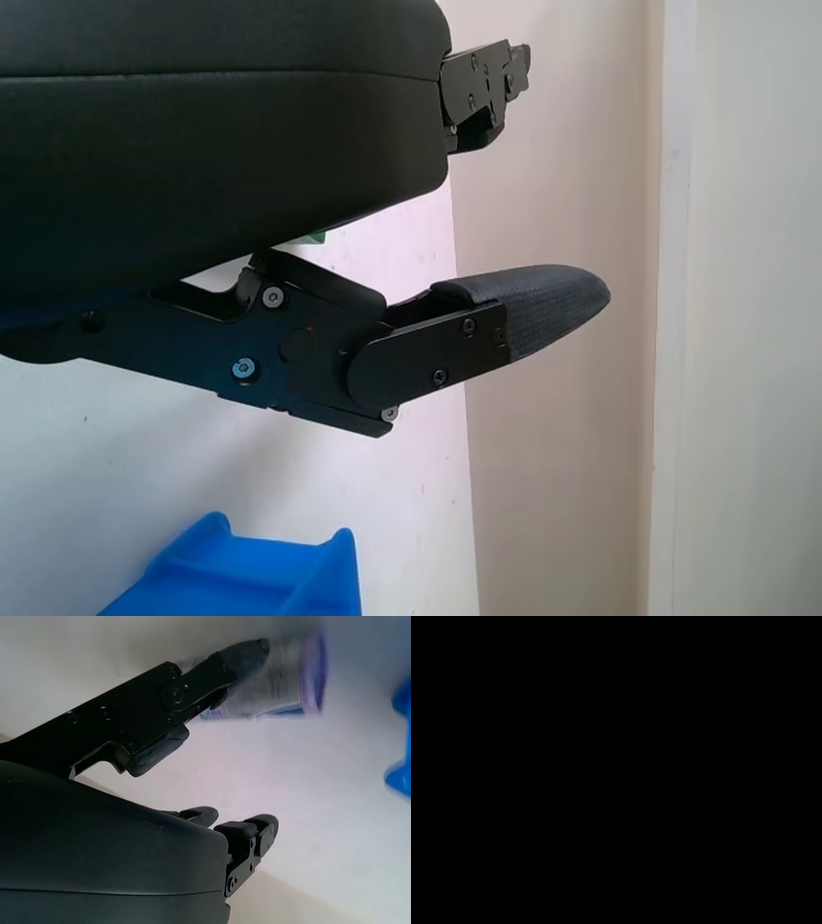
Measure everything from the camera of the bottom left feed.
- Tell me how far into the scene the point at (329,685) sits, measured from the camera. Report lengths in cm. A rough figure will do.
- 18 centimeters.
